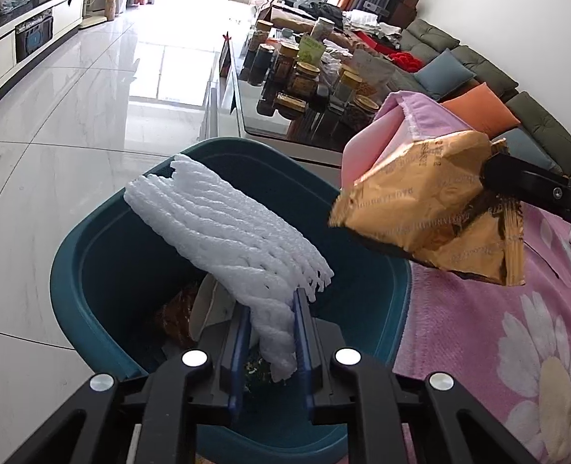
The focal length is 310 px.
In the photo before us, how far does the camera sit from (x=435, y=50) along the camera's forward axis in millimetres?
2111

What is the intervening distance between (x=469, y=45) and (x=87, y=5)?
347.8 centimetres

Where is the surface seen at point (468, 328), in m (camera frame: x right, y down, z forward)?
(0.093, 0.049, 0.131)

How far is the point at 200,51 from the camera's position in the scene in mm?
2008

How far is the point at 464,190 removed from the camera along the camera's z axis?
137mm

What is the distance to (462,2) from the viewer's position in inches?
78.85

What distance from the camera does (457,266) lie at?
0.14 meters

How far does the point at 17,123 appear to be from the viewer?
37.27 inches

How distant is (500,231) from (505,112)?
1.97 m

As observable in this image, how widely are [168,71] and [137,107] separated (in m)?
0.52

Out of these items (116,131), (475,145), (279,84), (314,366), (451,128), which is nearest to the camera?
(314,366)

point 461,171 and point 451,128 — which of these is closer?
point 461,171

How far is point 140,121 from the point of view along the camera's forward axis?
1253 millimetres

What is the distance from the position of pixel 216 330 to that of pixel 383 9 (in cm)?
374.2

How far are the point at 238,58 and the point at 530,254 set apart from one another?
124.2 centimetres

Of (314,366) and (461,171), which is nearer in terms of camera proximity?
(314,366)

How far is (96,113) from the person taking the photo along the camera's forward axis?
1.18 meters

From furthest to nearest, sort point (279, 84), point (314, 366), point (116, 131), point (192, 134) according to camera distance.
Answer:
point (192, 134), point (116, 131), point (279, 84), point (314, 366)

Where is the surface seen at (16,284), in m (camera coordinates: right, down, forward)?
(-0.755, 0.158, 0.608)

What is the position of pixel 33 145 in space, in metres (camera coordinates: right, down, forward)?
(-1.045, -0.350, 0.918)

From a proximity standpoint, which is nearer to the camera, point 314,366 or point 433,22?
point 314,366

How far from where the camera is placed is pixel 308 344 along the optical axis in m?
0.09

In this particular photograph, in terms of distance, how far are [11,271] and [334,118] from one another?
1141 mm
